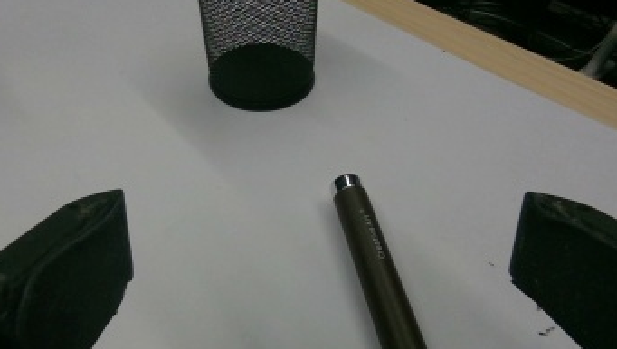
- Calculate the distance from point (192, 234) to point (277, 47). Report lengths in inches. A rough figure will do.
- Around 5 inches.
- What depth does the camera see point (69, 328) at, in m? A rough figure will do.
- 0.06 meters or so.
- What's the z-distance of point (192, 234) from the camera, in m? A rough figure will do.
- The camera is 0.21 meters from point (192, 234).
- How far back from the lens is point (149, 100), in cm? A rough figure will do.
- Depth: 29 centimeters.
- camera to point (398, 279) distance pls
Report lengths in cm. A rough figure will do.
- Roughly 18 centimeters from the viewpoint.
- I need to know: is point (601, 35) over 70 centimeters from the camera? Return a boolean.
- True
